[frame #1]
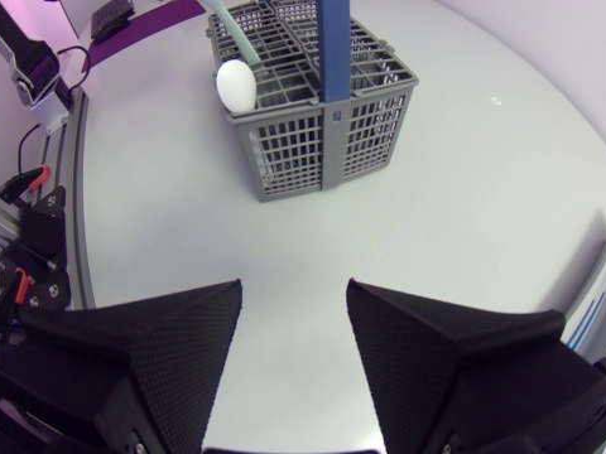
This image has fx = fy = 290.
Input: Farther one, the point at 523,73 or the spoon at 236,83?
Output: the point at 523,73
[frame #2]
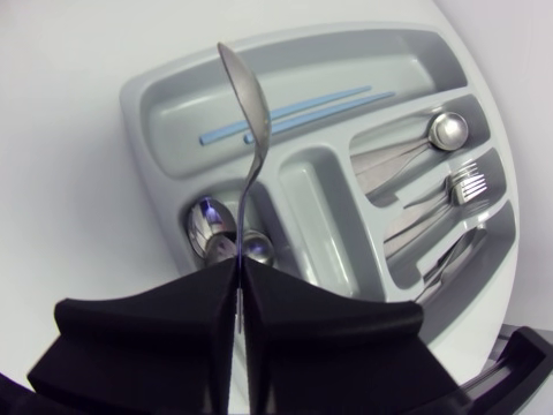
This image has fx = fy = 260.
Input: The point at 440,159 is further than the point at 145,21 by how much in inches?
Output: 2.6 inches
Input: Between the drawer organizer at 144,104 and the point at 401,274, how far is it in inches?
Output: 9.1 inches
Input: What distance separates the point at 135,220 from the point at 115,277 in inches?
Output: 1.8 inches
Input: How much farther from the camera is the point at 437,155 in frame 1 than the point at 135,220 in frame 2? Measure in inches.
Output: 5.4 inches
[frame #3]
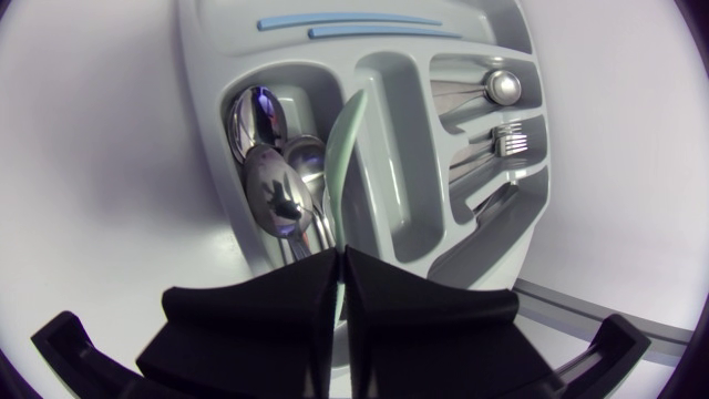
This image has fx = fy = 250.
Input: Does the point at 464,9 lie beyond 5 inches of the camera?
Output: yes
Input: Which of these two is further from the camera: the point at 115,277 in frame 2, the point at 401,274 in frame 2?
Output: the point at 401,274 in frame 2
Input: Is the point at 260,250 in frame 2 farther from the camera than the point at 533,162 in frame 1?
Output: no
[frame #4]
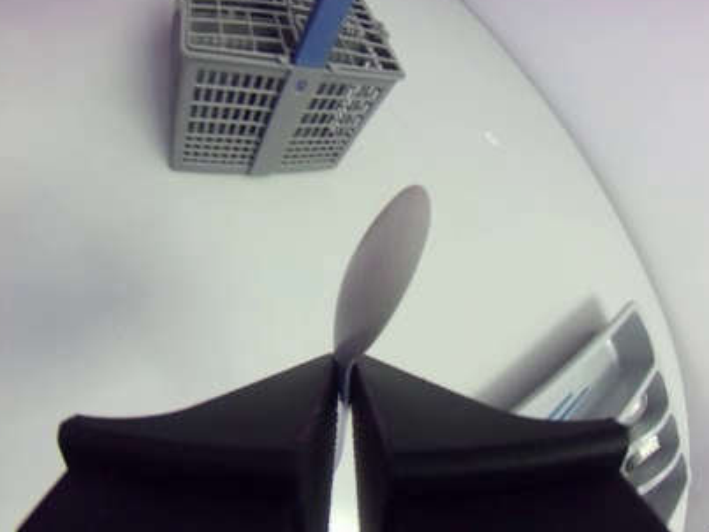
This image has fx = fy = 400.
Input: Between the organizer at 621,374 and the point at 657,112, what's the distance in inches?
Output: 17.3 inches
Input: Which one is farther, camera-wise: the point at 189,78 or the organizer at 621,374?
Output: the organizer at 621,374
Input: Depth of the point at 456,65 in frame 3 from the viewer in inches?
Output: 8.0 inches
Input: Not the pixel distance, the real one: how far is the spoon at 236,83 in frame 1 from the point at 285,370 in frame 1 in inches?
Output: 8.6 inches
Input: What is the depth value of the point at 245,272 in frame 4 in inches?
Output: 10.9 inches
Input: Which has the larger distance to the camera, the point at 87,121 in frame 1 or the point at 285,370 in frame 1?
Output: the point at 87,121 in frame 1
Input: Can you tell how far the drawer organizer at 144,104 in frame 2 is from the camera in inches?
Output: 6.0 inches
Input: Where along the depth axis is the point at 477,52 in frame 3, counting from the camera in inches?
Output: 6.0 inches
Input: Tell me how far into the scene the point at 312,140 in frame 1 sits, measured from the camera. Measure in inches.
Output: 8.5 inches
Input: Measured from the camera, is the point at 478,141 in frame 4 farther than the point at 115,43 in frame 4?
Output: yes
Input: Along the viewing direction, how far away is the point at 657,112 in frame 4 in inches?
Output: 19.5 inches
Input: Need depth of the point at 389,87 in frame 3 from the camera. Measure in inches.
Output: 5.9 inches
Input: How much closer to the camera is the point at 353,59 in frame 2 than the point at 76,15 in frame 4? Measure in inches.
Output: 2.4 inches
